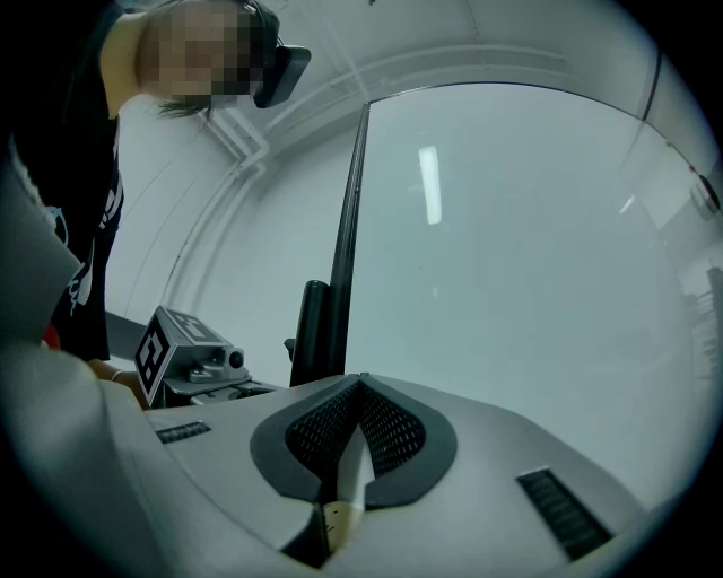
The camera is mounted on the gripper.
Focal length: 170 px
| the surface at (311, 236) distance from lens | 92.2 cm. |
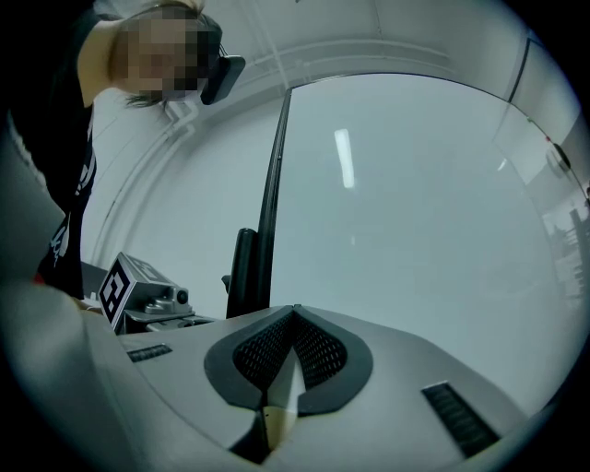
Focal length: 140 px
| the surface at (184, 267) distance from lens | 63.8 cm. |
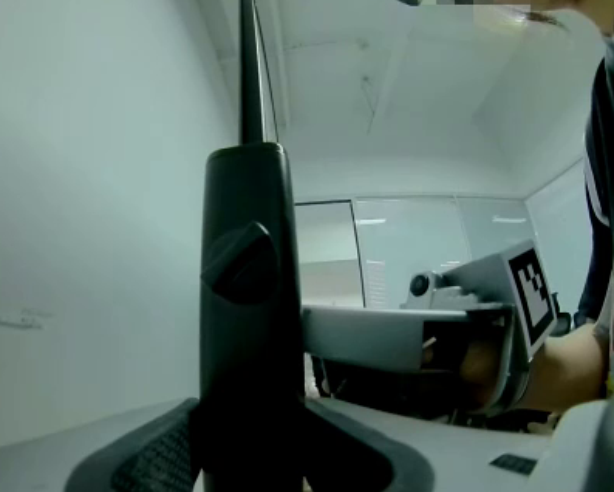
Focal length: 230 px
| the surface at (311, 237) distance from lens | 241.0 cm. |
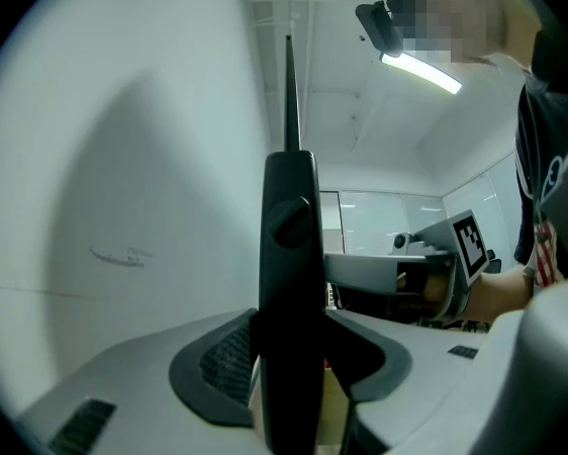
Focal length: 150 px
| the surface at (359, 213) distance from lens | 225.2 cm. |
